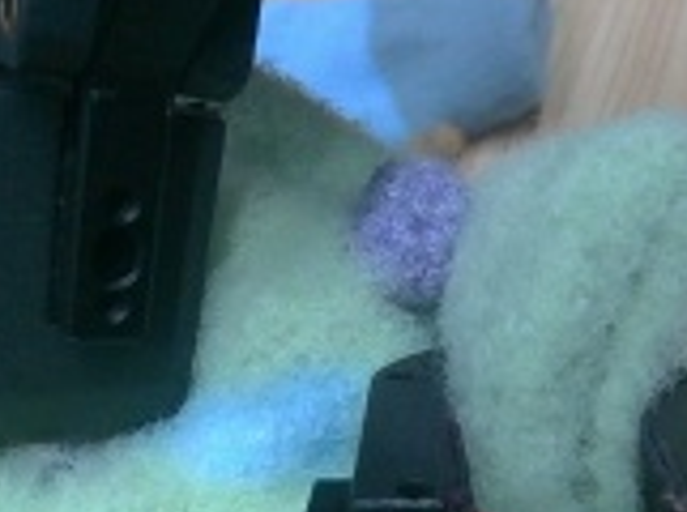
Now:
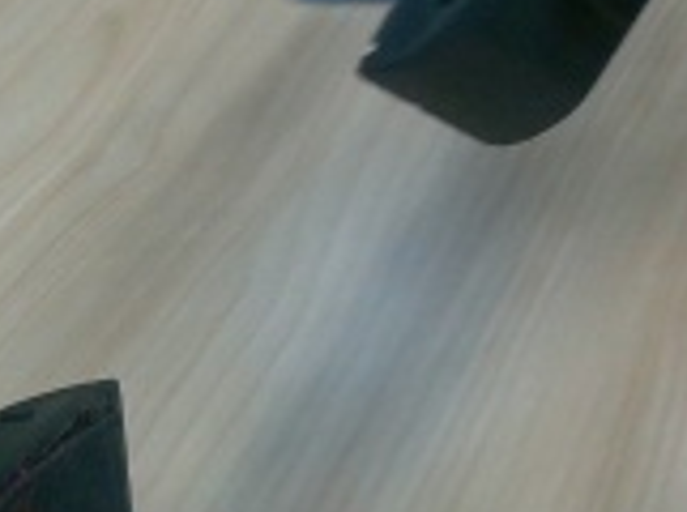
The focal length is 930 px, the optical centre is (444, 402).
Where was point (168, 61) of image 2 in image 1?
hidden
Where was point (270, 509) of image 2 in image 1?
out of view
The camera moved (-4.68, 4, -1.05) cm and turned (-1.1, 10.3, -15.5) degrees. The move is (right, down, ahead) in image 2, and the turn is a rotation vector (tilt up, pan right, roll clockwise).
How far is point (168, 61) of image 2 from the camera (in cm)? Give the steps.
Match in image 1: hidden, so can't triangulate
Estimated depth: about 29.1 cm
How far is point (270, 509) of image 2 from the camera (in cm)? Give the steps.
Match in image 1: out of view, so can't triangulate
Estimated depth: about 22.1 cm
